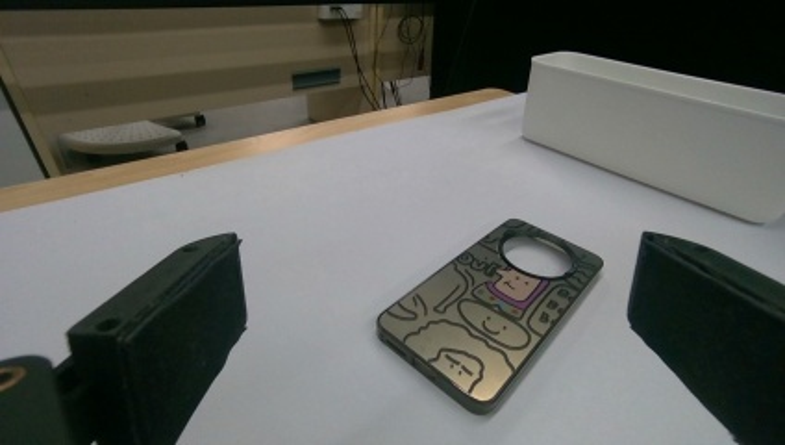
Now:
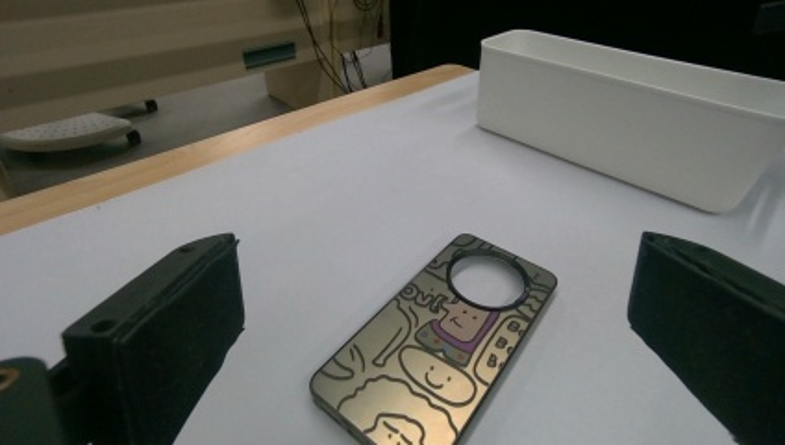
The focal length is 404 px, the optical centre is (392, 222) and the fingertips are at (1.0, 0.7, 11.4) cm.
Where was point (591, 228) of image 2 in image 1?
[635, 226]
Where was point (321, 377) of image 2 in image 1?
[387, 316]
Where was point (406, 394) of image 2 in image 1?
[465, 335]
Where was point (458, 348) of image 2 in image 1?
[513, 305]
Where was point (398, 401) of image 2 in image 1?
[459, 340]
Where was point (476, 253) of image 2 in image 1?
[526, 234]
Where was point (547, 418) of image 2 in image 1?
[596, 370]
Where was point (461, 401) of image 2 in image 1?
[517, 346]
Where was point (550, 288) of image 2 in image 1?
[597, 267]
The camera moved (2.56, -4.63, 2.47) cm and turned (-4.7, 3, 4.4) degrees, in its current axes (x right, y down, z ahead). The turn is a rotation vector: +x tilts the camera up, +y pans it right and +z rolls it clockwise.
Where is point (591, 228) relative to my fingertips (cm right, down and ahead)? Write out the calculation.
Same point in image 1: (635, 226)
Lens distortion: small
With the camera's turn undone = (635, 226) rotated by (4.7, -3, -4.4) degrees = (606, 176)
Parallax in y = 176 - 228 = -52 px
Pixels from centre = 176 - 222 = -46 px
Depth = (focal length · move down - pixels from centre · move ahead) / parallax = (404 · (-4.63) - (-46) · 2.47) / (-52) = (-1870.52 - (-113.62)) / (-52) = -1756.9 / (-52) = 33.8 cm
Right of the camera ≈ 16.8 cm
Down from the camera ≈ 0.5 cm
Offset = (right, down, depth) - fingertips = (16.8, 0.5, 33.8) - (1.0, 0.7, 11.4) = (15.8, -0.2, 22.4) cm
Would closing now pinch that exact spot? no
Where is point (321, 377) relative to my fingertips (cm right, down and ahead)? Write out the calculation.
Same point in image 1: (387, 316)
Lens distortion: small
With the camera's turn undone = (387, 316) rotated by (4.7, -3, -4.4) degrees = (372, 283)
Parallax in y = 283 - 377 = -94 px
Pixels from centre = 283 - 222 = 61 px
Depth = (focal length · move down - pixels from centre · move ahead) / parallax = (404 · (-4.63) - 61 · 2.47) / (-94) = (-1870.52 - 150.67) / (-94) = -2021.19 / (-94) = 21.5 cm
Right of the camera = (x - centre x) · depth / focal length = (321 - 392) · 21.5 / 404 = -3.8 cm
Down from the camera = (y - centre y) · depth / focal length = (377 - 222) · 21.5 / 404 = 8.2 cm
Offset = (right, down, depth) - fingertips = (-3.8, 8.2, 21.5) - (1.0, 0.7, 11.4) = (-4.8, 7.5, 10.1) cm
Would closing now pinch that exact spot? no
